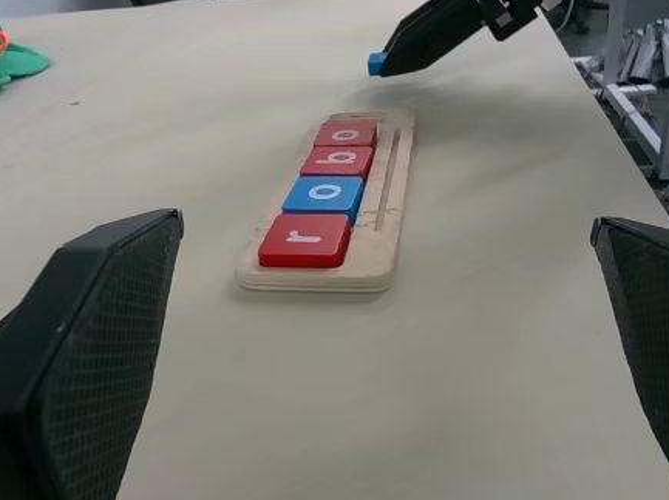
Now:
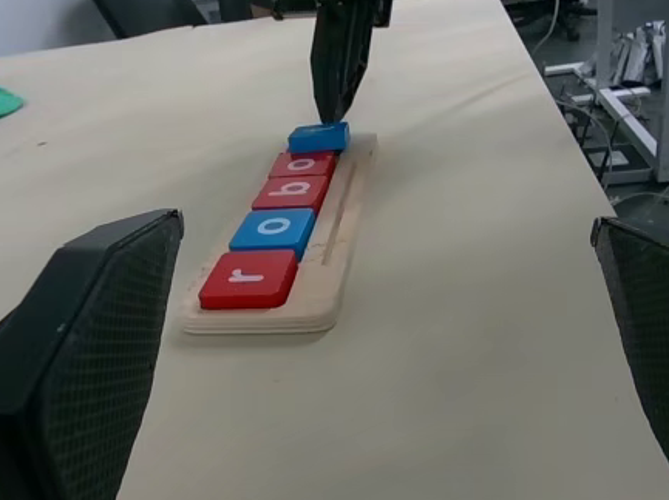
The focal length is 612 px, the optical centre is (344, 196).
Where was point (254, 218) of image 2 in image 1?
[304, 183]
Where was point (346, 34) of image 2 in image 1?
moved
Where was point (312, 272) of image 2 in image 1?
[366, 236]
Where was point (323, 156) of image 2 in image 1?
[367, 128]
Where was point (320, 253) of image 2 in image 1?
[372, 220]
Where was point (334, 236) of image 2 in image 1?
[384, 205]
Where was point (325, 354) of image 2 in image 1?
[384, 313]
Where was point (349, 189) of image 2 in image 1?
[394, 161]
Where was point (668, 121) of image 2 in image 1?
out of view
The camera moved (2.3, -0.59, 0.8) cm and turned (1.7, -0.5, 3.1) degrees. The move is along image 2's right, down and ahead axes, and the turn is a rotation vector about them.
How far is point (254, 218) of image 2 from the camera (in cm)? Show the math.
Match in image 1: (304, 183)
Lens distortion: small
Without the rotation = (304, 183) rotated by (-1.7, 0.5, -3.1) degrees = (309, 203)
Disparity in x = 309 - 254 = 55 px
Pixels from centre = 309 - 344 = -35 px
Depth = (focal length · move right - pixels from centre · move ahead) / disparity = (612 · 2.3 - (-35) · 0.8) / 55 = (1407.6 - (-28)) / 55 = 1435.6 / 55 = 26.1 cm
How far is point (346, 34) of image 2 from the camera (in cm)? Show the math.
Match in image 1: it moved, so can't triangulate
Depth by eye ≈ 33.0 cm
